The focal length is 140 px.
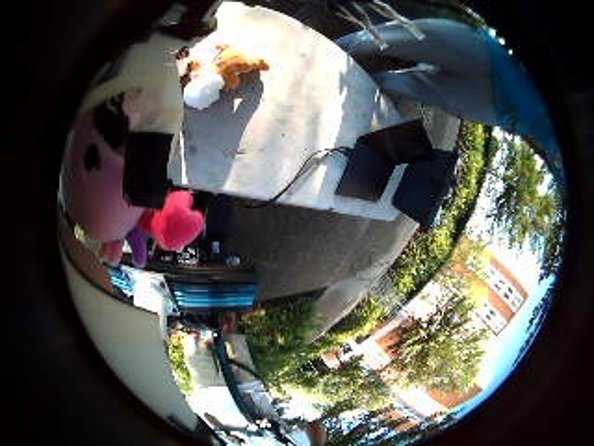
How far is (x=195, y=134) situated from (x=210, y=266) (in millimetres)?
322

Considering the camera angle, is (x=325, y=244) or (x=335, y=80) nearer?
(x=335, y=80)

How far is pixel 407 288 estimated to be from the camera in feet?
10.453

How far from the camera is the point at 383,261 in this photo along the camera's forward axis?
2908mm

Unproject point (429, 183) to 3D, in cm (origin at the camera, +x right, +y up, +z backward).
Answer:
(65.6, 12.5, -61.4)

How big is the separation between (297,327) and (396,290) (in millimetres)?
3496

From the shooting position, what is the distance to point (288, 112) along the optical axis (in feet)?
1.125

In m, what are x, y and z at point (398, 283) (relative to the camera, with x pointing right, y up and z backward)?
(2.614, -2.304, -3.400)

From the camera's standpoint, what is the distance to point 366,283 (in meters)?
3.160

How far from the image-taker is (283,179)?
0.438m

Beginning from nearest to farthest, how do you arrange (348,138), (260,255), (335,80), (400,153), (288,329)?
1. (335,80)
2. (348,138)
3. (400,153)
4. (260,255)
5. (288,329)

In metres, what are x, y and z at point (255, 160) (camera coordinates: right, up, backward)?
(-0.156, 0.127, -0.369)

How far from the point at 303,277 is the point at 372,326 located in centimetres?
484.5

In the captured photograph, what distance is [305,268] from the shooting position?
1.565 meters

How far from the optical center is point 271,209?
102.6 centimetres

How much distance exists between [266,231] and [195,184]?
817mm

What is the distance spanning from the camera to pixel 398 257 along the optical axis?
3581 mm

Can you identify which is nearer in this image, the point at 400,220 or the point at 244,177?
the point at 244,177

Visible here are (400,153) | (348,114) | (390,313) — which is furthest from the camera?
(390,313)

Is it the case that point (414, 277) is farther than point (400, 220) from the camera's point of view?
Yes

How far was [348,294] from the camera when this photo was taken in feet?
9.427

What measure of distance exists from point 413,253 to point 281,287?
3722 millimetres

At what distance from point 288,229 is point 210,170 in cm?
92.1
